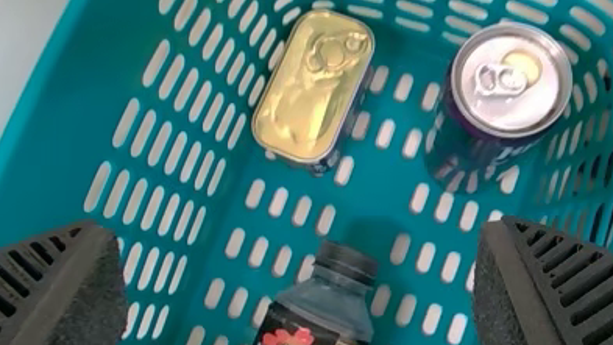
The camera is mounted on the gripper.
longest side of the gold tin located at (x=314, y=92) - 4.1 inches
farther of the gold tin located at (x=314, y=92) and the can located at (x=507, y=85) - the gold tin
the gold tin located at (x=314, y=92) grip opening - 2.3 inches
